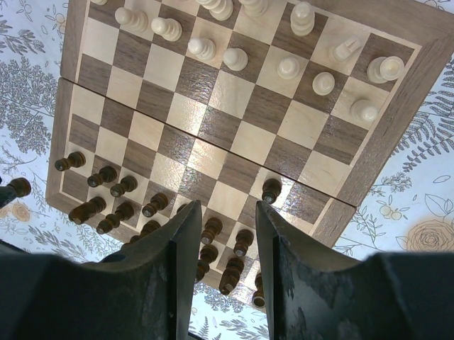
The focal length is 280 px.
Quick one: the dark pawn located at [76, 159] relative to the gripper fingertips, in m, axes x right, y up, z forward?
(-0.147, 0.033, 0.119)
